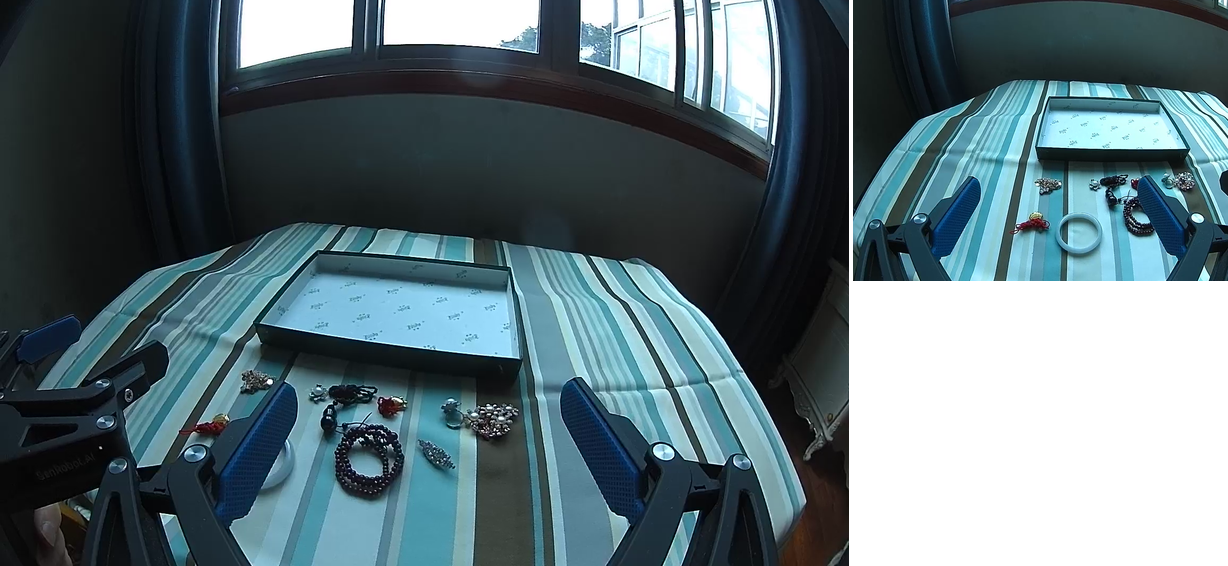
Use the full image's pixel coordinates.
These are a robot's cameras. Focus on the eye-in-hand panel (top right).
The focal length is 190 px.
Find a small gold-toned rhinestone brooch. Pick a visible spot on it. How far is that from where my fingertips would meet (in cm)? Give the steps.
Where the fingertips would meet: at (1058, 175), depth ≈ 13.1 cm
Small gold-toned rhinestone brooch: at (1048, 184), depth ≈ 32.4 cm
Forward = object depth − fingertip depth = 32.4 − 13.1 = 19.3 cm
Right of the fingertips ≈ -1.9 cm
Down from the fingertips ≈ 7.0 cm
Straight-line distance = √(forward² + right² + down²) = √(19.3² + (-1.9)² + 7.0²) = 20.6 cm
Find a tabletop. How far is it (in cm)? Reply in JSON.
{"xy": [985, 160], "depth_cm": 37.7}
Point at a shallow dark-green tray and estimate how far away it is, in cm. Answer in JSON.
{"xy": [1108, 155], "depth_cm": 35.7}
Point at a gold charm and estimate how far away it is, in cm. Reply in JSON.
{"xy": [1033, 223], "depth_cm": 25.9}
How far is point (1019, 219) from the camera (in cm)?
27.3
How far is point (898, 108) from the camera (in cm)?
71.7
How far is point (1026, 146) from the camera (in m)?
0.415
